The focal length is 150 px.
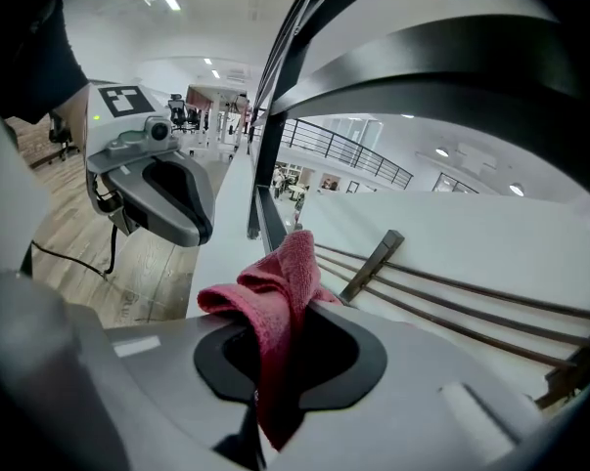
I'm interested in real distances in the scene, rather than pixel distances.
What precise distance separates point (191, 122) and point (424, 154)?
8435 millimetres

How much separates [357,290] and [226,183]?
5.612 feet

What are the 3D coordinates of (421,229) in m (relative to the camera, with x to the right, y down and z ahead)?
(1.110, -0.047, 1.053)

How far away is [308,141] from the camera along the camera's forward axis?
13.815ft

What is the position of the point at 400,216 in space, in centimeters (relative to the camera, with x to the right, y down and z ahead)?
(103.9, -18.1, 124.9)

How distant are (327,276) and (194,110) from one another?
5.284 m

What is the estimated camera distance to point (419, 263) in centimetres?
104.7

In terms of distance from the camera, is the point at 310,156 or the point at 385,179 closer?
the point at 310,156

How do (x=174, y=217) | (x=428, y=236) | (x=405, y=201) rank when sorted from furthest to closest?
1. (x=405, y=201)
2. (x=428, y=236)
3. (x=174, y=217)

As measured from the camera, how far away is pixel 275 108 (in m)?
0.200

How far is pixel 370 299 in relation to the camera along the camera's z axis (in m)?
1.453

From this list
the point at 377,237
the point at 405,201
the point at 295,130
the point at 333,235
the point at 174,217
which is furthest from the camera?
the point at 295,130

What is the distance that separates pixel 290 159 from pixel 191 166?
426.4 cm

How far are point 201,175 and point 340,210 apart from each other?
2163mm

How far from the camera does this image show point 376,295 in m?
1.393

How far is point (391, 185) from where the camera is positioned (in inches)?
210.15

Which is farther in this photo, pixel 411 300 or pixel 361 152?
pixel 361 152

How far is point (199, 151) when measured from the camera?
132.6 centimetres

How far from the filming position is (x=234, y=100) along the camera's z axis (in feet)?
4.196

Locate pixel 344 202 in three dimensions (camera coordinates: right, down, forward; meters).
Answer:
(0.723, -0.474, 2.029)

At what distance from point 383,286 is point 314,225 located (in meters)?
1.692

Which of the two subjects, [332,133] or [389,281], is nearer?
[389,281]

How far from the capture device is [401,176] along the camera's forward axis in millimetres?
5235
